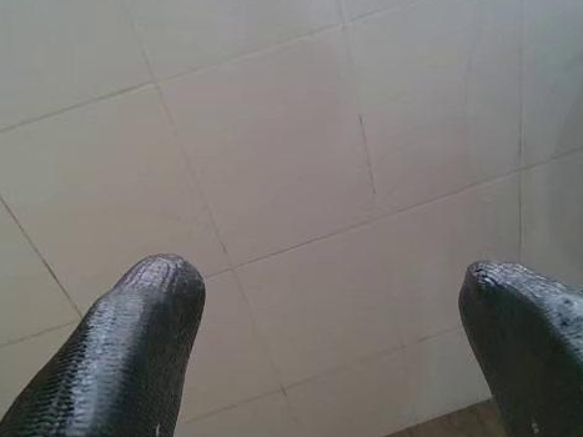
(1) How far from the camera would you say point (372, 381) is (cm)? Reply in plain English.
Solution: Point (372, 381) appears at a camera distance of 86.1 cm.
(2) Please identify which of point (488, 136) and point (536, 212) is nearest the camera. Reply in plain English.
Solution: Between point (536, 212) and point (488, 136), the nearer to the camera turns out to be point (488, 136).
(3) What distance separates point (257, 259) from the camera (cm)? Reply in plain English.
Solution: Measured from the camera, point (257, 259) is 66.5 cm away.
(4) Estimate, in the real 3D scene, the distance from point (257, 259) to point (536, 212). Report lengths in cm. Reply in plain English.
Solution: The Euclidean distance from point (257, 259) to point (536, 212) measures 40.3 cm.
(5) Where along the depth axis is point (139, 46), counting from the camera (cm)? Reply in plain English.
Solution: From the viewpoint of this photo, point (139, 46) is 48.6 cm away.
